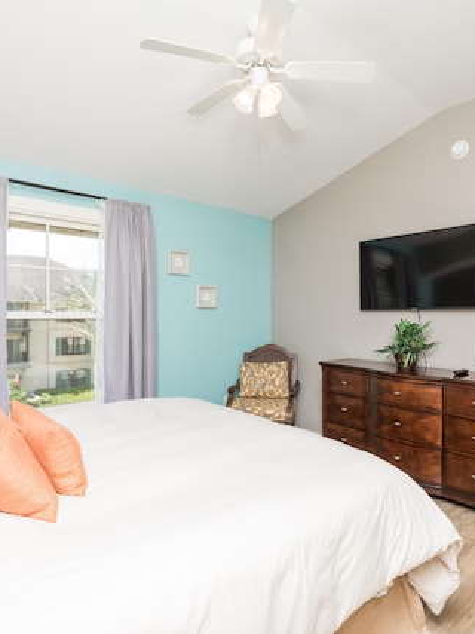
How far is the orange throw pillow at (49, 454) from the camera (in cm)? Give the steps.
Endpoints: (16, 400), (75, 496)
True span ≈ 39.0 cm
Span in the image = √((75 − 16)² + (496 − 400)²) = 113 px
Focal length ≈ 420 px
Depth = focal length × true span ÷ span in the image = 420 × 39.0 ÷ 113 = 145.0 cm
